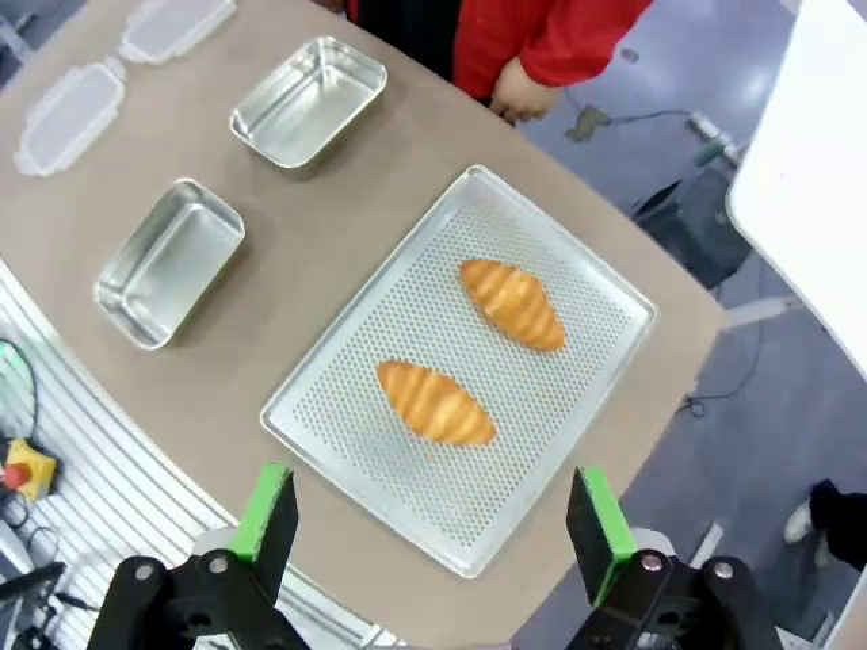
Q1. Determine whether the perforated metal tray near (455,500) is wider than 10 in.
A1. Yes

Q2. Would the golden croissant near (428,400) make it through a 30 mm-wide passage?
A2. No

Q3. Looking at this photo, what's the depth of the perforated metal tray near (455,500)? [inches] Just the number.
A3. 21.1

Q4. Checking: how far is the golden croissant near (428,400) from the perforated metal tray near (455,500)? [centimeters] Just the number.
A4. 12.9

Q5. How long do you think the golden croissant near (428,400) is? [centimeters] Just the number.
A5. 12.4

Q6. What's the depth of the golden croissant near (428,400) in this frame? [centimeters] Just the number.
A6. 50.4

